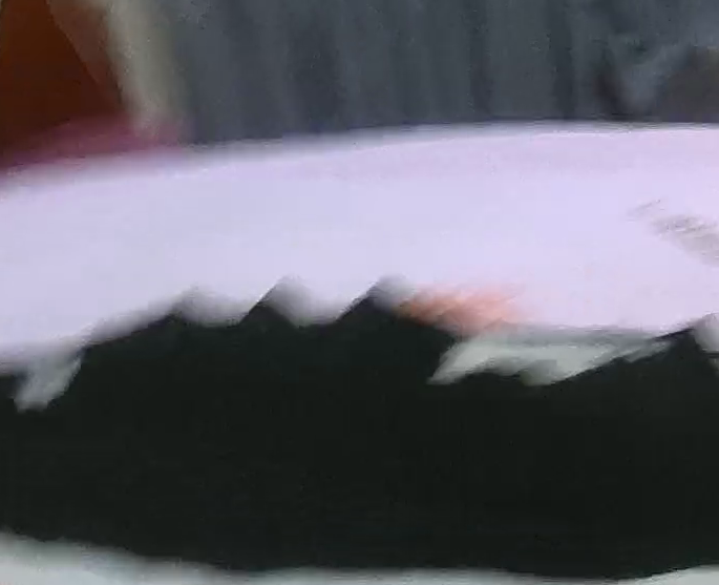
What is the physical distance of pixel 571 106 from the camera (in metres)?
1.421

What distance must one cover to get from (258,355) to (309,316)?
1.10 inches

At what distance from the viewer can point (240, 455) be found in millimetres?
238

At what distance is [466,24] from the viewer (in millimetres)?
1389

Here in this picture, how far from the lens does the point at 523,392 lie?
9.78 inches

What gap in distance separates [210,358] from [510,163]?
8.42 inches

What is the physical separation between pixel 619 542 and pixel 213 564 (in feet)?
0.345

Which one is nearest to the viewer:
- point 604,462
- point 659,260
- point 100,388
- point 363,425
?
point 604,462

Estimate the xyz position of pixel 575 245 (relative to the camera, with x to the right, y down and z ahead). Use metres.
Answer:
(0.095, -0.024, 0.337)

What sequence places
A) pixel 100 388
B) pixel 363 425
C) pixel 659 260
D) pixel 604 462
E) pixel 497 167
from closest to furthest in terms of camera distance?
pixel 604 462
pixel 363 425
pixel 100 388
pixel 659 260
pixel 497 167

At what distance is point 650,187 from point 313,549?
0.897ft

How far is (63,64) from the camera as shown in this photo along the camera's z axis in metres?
1.549

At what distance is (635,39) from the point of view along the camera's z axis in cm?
132.2

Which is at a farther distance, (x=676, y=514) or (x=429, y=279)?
(x=429, y=279)

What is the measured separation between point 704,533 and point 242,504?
5.04 inches

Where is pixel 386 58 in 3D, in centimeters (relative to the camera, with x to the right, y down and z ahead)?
(6.1, -44.7, 144.4)

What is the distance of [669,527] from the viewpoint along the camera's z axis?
0.609 feet

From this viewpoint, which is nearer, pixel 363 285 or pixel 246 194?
pixel 363 285

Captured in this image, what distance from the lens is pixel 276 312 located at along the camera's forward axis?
1.001 ft

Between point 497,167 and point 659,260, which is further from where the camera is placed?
point 497,167

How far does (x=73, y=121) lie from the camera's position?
1.598 meters

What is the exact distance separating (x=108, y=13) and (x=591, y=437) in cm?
153.5

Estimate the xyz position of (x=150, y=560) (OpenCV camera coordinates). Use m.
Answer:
(-0.054, 0.069, 0.189)
